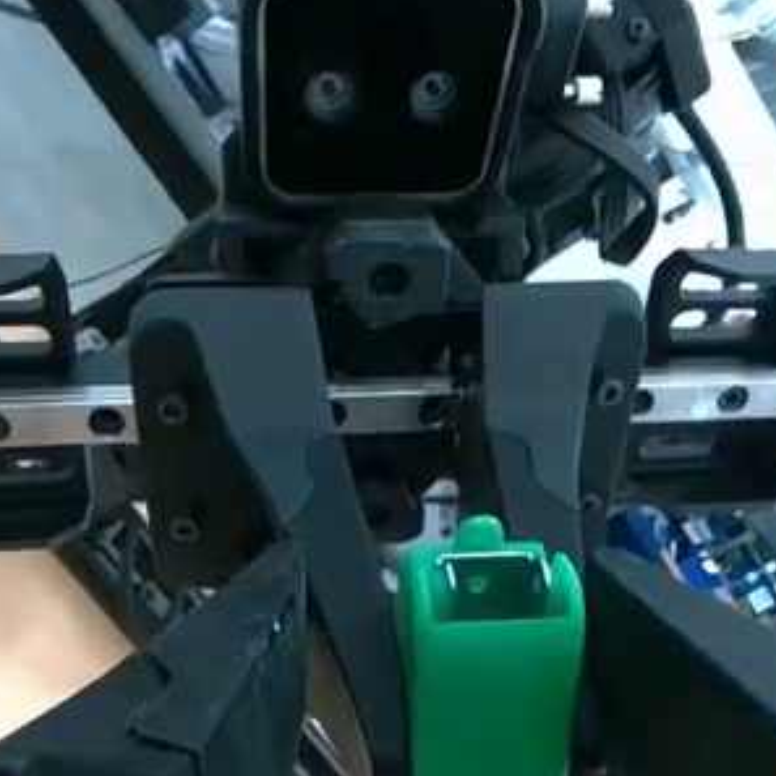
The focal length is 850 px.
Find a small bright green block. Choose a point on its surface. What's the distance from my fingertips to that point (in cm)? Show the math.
Where the fingertips would meet: pixel (440, 571), depth ≈ 11.0 cm
Small bright green block: pixel (492, 623), depth ≈ 9.4 cm
Forward = object depth - fingertip depth = 9.4 - 11.0 = -1.6 cm
Right of the fingertips ≈ 0.4 cm
Down from the fingertips ≈ 0.3 cm
Total distance = sqrt(forward^2 + right^2 + down^2) = sqrt((-1.6)^2 + 0.4^2 + 0.3^2) = 1.7 cm
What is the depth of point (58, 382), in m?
0.155
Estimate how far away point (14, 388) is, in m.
0.153
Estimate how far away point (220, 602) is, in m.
0.087
